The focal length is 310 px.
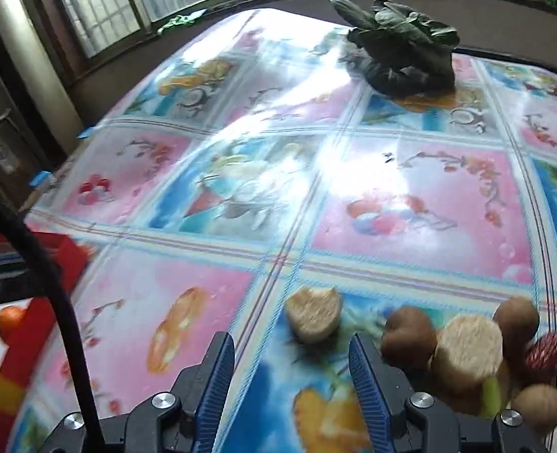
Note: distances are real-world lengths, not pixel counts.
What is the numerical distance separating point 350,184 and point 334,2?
0.827ft

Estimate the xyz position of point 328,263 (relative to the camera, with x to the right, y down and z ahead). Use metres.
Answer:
(0.027, 0.020, 0.164)

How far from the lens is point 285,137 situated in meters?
0.28

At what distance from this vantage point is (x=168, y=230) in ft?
0.73

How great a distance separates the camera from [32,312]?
0.17m

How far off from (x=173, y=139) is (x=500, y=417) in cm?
35.4

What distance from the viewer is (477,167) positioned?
0.621 ft

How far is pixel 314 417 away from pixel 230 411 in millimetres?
38

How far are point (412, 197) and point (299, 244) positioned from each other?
0.256ft

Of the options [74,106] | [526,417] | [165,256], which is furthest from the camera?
[74,106]

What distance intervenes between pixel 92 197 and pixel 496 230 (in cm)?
36.7

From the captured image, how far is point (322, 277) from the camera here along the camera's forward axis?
159mm

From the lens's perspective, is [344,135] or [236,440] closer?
[236,440]

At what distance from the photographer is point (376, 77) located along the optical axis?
0.30m

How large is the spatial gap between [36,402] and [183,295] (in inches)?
5.64

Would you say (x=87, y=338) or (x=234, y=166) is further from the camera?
(x=234, y=166)

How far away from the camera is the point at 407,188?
190 millimetres

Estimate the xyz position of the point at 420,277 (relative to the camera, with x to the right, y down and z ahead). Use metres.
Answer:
(0.072, 0.024, 0.143)

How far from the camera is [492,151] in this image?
0.20 metres

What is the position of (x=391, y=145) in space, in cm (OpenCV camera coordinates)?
(8.8, -6.6, 22.9)

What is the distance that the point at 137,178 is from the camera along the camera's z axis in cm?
30.3

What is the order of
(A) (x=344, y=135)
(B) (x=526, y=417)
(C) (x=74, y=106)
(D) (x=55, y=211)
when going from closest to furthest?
(B) (x=526, y=417) < (A) (x=344, y=135) < (D) (x=55, y=211) < (C) (x=74, y=106)

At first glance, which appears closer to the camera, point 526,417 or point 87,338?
point 526,417
